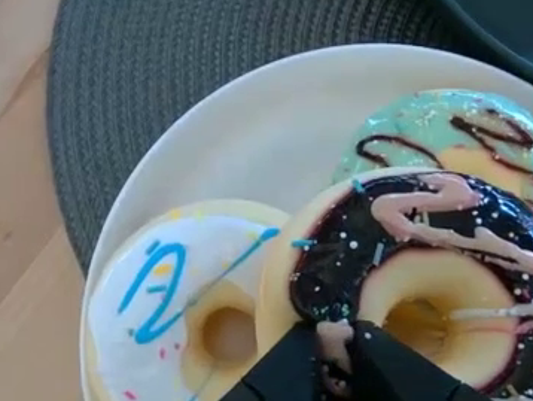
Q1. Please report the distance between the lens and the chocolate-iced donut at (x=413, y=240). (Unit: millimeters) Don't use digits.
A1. One hundred four millimetres

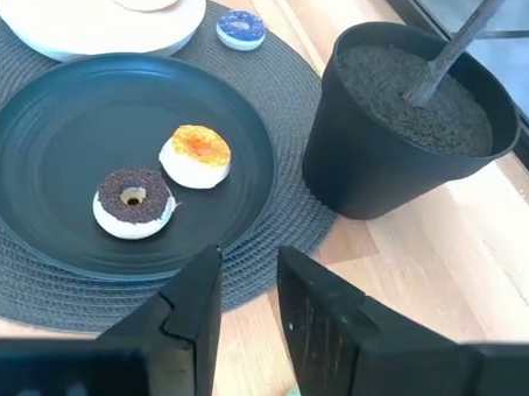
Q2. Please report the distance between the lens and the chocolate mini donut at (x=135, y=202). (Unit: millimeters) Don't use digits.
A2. Two hundred forty-five millimetres

